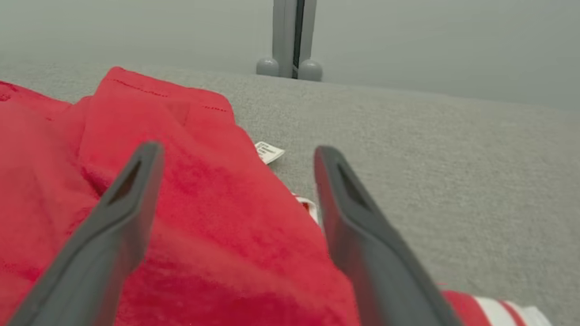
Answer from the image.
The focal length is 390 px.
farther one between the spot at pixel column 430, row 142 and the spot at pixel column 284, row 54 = the spot at pixel column 284, row 54
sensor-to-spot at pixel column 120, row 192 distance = 3 in
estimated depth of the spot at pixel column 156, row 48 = 26 in
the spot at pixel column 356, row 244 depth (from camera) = 3 in
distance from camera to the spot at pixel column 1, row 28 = 26 in
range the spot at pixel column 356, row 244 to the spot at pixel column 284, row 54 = 23 in
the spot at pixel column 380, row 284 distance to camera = 3 in
